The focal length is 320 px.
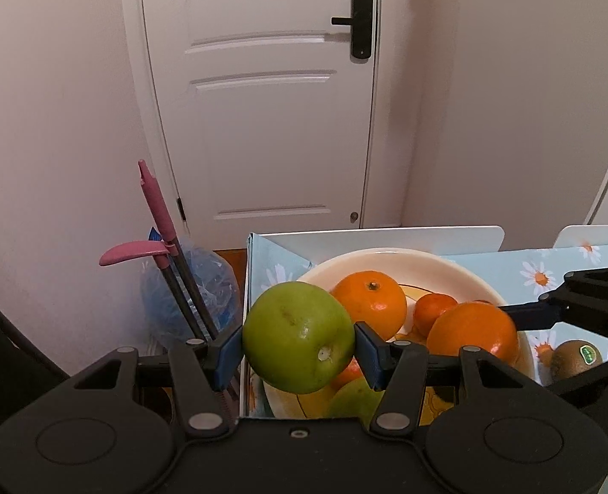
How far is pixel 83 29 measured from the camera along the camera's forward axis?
1.722ft

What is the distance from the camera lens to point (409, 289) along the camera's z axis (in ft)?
0.889

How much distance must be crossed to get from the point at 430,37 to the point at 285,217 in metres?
0.925

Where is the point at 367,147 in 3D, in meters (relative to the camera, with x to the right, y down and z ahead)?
(0.240, -0.377, 1.150)

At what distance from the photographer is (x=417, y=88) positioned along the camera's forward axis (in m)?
0.994

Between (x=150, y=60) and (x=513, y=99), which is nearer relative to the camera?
(x=513, y=99)

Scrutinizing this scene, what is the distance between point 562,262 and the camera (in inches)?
11.89

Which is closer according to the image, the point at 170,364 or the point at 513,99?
the point at 170,364

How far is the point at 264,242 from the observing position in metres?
0.264

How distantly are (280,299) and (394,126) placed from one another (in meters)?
1.126

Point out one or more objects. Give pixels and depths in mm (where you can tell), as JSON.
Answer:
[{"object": "cream bowl", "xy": [466, 274], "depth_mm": 250}, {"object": "white door", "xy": [261, 90], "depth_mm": 978}, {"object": "blue bag", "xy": [163, 309], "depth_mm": 768}, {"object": "daisy-print tablecloth", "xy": [560, 261], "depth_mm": 304}, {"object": "green apple", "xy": [298, 338], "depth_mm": 121}, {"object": "kiwi", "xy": [575, 359]}]

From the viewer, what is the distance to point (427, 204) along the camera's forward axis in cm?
112.0

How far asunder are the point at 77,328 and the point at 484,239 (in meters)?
0.805

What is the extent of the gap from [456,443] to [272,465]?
0.118 feet

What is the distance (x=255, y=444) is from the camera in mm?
53

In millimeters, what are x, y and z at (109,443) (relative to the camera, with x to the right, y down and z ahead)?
(-39, 39, 45)

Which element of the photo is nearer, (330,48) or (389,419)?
(389,419)

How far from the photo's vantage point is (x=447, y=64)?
2.628 ft
